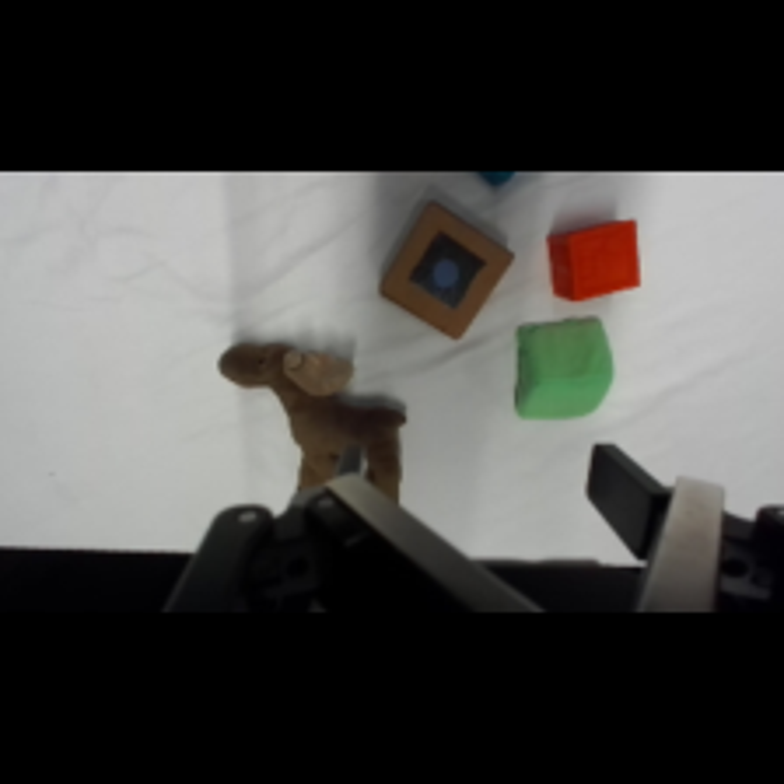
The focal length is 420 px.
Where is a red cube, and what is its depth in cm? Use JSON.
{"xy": [596, 260], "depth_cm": 35.8}
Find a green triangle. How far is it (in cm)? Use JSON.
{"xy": [561, 369], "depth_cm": 40.2}
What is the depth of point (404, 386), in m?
0.45
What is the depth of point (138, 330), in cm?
43.2
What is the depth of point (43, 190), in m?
0.39
